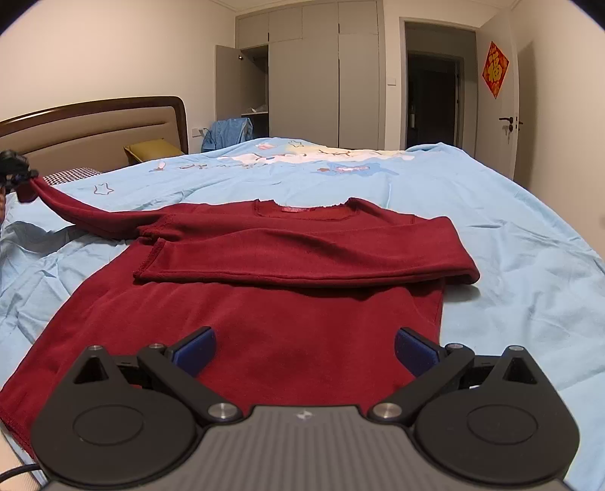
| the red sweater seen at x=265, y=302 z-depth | 24 centimeters |
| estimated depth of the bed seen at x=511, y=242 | 34 centimeters |
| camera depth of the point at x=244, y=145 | 162 centimeters |
